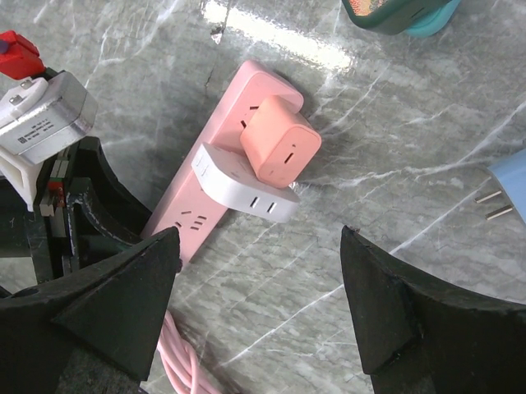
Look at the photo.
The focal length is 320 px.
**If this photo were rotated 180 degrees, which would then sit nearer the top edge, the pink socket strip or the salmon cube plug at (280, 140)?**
The pink socket strip

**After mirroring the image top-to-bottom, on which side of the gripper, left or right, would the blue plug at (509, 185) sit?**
Right

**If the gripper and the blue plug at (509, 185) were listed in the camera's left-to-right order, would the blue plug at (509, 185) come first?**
No

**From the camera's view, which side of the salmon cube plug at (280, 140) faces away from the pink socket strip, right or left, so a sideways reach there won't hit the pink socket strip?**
Right

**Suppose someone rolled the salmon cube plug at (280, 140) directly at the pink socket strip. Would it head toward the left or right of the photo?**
Left

